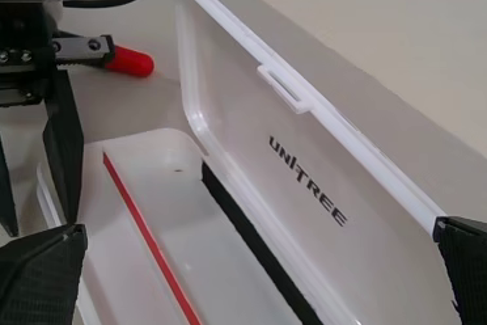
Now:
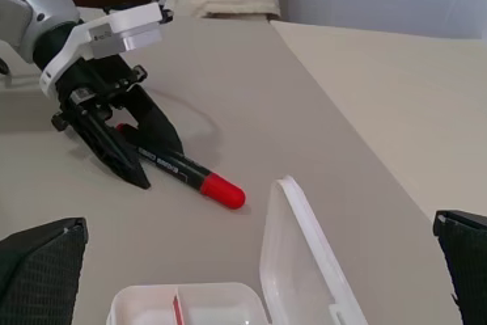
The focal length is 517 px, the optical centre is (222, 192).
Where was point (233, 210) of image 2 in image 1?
[144, 78]
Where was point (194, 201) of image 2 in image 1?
[101, 76]
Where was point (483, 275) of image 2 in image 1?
on the gripper
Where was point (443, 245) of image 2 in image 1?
on the gripper
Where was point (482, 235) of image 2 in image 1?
on the gripper
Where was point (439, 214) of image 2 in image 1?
on the gripper
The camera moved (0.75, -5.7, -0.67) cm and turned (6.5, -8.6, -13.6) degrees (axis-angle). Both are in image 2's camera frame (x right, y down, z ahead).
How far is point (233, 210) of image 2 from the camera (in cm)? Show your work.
Same point in image 1: (144, 78)
Lens distortion: small
Corrected for the turn = (144, 78) rotated by (-6.5, 8.6, 13.6) degrees = (244, 133)
Disparity in y = 133 − 210 = -77 px
Pixels from centre = 133 − 192 = -59 px
Depth = (focal length × move down − pixels from centre × move ahead) ÷ disparity = (517 × (-5.7) − (-59) × (-0.67)) ÷ (-77) = (-2946.9 − 39.53) ÷ (-77) = -2986.43 ÷ (-77) = 38.8 cm
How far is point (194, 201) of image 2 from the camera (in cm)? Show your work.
Same point in image 1: (101, 76)
Lens distortion: small
Corrected for the turn = (101, 76) rotated by (-6.5, 8.6, 13.6) degrees = (204, 122)
Disparity in y = 122 − 201 = -79 px
Pixels from centre = 122 − 192 = -70 px
Depth = (focal length × move down − pixels from centre × move ahead) ÷ disparity = (517 × (-5.7) − (-70) × (-0.67)) ÷ (-79) = (-2946.9 − 46.9) ÷ (-79) = -2993.8 ÷ (-79) = 37.9 cm
